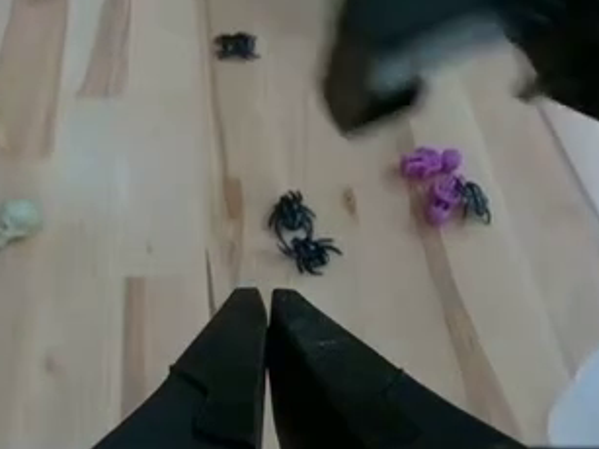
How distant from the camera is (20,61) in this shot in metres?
0.397

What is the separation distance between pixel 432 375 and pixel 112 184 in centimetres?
19.9

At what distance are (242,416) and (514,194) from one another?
350 mm

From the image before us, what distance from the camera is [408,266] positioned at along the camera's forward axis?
351mm

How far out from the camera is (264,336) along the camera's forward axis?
87 millimetres

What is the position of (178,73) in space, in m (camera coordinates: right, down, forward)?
(-0.080, -0.099, 0.409)

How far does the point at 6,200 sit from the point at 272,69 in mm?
189

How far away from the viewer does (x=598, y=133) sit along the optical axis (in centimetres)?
42.4

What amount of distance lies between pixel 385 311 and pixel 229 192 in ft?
0.354

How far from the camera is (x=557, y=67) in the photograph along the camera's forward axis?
17.9 cm

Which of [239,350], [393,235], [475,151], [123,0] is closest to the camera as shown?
[239,350]

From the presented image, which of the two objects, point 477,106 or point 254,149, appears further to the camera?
point 477,106

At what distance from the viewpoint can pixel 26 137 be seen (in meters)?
0.364

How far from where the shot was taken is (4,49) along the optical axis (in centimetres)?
40.1

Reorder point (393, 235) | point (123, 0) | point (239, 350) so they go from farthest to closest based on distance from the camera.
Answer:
point (123, 0) → point (393, 235) → point (239, 350)

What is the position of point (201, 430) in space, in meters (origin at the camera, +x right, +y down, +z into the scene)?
(-0.010, 0.020, 0.062)

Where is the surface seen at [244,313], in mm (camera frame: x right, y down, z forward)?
(-8, 13, 95)

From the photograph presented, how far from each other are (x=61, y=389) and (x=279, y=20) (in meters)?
0.290

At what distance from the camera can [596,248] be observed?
1.226 ft

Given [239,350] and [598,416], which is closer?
[239,350]

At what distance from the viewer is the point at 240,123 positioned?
391mm

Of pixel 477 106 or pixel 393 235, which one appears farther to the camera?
pixel 477 106

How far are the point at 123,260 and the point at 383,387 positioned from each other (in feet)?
0.902
